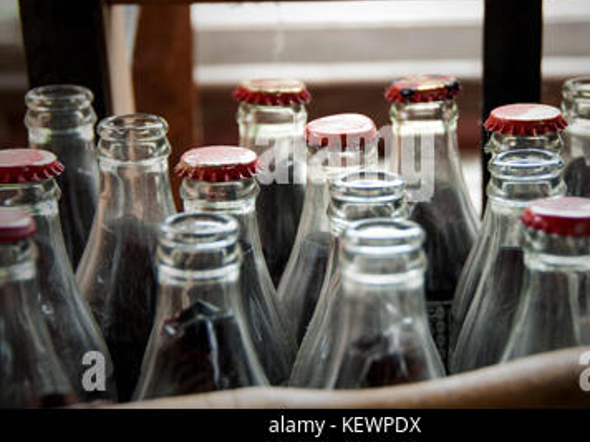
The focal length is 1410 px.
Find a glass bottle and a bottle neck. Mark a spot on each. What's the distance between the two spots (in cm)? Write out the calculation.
Glass bottle: at (126, 237), depth ≈ 58.9 cm
Bottle neck: at (425, 144), depth ≈ 61.1 cm
Offset across the image ≈ 13.2 cm
Depth offset = 61.1 − 58.9 = 2.2 cm
Distance = √(offset across the image² + depth offset²) = √(13.2² + 2.2²) = 13.4 cm
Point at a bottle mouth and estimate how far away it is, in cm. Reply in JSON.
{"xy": [368, 187], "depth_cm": 51.3}
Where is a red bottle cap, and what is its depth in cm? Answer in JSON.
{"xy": [567, 216], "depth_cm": 47.4}
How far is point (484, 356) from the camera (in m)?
0.559
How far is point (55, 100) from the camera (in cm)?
61.5
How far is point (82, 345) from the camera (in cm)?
55.5
